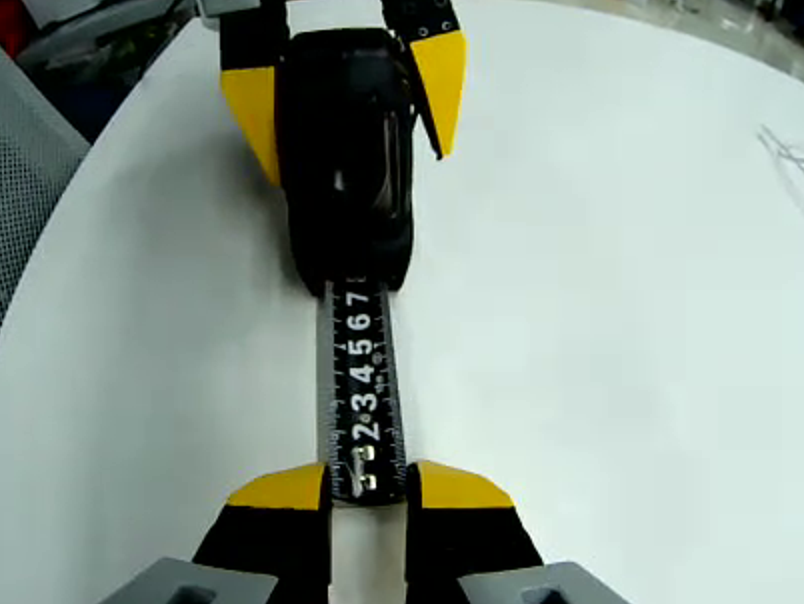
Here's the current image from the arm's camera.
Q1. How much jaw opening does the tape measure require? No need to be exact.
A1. 1 in.

